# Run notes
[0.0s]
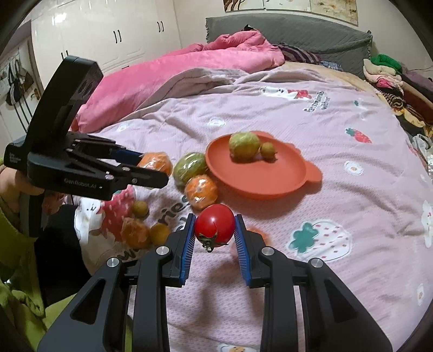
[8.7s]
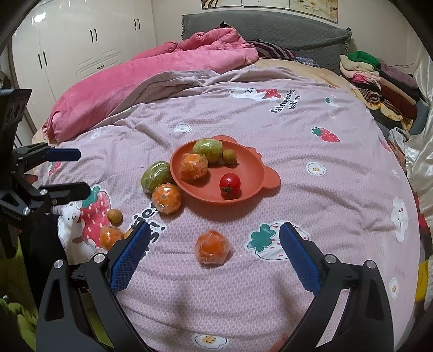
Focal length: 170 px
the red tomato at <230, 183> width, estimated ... 3 centimetres.
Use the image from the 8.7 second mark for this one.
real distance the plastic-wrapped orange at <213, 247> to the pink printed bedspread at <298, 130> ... 30 centimetres.
